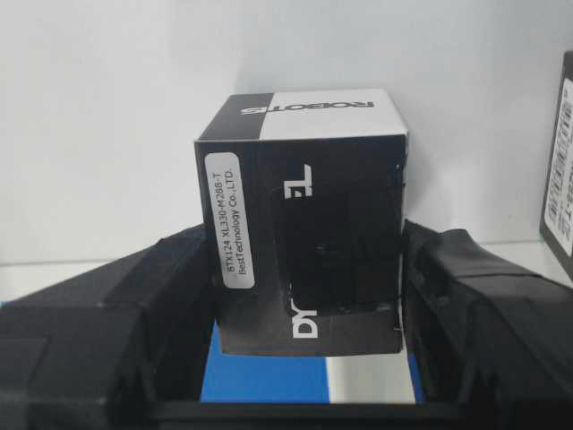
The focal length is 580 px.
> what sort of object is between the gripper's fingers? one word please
box
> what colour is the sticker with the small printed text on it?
the sticker is white.
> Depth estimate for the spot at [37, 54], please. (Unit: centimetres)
18.3
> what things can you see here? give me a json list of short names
["black and white box", "gripper fingers", "white surface", "blue surface", "dark item with a barcode label"]
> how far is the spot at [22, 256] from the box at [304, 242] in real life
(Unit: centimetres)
13.3
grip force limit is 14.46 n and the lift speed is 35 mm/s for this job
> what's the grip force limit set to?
it's 14.46 n
